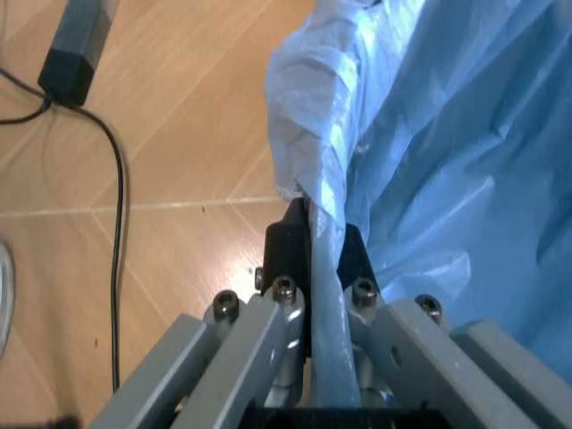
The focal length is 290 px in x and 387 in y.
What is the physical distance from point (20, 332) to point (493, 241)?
53.0 cm

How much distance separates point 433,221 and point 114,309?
379mm

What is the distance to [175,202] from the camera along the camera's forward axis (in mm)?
407

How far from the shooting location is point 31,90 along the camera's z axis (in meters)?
0.436

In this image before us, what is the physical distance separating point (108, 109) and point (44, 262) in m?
0.186

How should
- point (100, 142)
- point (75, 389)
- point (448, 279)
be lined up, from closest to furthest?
1. point (448, 279)
2. point (75, 389)
3. point (100, 142)

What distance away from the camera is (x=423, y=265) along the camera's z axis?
0.745 feet

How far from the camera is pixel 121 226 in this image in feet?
1.313

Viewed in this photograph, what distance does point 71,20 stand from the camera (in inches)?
17.45

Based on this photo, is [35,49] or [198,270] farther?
[35,49]

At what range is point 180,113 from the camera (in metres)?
0.438

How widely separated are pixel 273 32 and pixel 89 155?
31.6cm

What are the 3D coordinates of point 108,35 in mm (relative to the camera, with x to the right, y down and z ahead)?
(-288, -219, 470)

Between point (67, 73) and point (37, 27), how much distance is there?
0.403ft

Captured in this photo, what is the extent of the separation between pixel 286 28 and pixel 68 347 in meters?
0.464

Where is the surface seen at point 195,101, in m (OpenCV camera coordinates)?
(-0.136, -0.129, 0.442)

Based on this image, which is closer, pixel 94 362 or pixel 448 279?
pixel 448 279

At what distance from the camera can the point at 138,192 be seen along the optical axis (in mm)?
411

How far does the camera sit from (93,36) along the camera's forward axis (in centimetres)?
44.7

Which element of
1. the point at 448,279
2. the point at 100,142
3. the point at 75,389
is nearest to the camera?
the point at 448,279

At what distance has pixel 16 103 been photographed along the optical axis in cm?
44.3

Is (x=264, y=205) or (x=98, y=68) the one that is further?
(x=98, y=68)

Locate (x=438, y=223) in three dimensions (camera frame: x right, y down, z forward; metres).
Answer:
(0.118, 0.006, 0.221)
